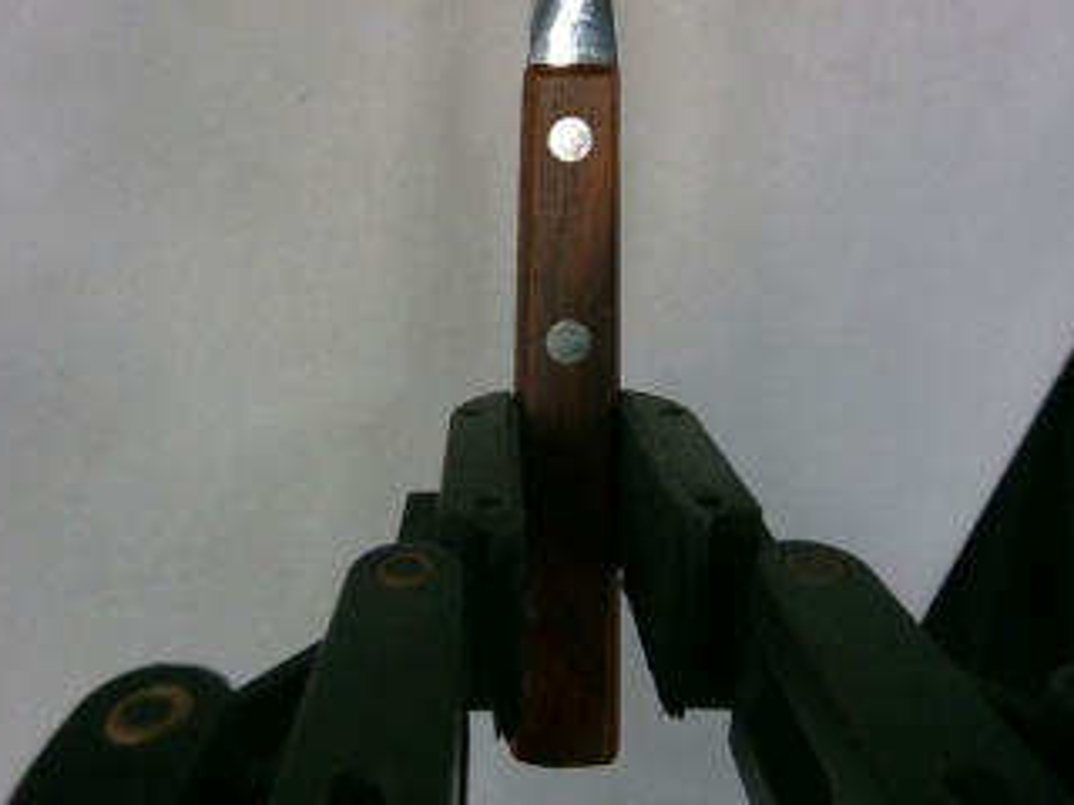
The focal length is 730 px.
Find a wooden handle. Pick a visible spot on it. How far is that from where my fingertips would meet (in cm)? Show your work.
Where the fingertips would meet: pixel (568, 451), depth: about 11.4 cm
Wooden handle: pixel (568, 236), depth: about 8.6 cm
Forward = object depth - fingertip depth = 8.6 - 11.4 = -2.8 cm
Right of the fingertips: about -0.2 cm
Down from the fingertips: about -2.7 cm
Straight-line distance = sqrt(forward^2 + right^2 + down^2) = sqrt((-2.8)^2 + (-0.2)^2 + (-2.7)^2) = 3.9 cm
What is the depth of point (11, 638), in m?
0.123
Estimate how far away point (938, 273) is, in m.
0.134
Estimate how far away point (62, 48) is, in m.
0.121
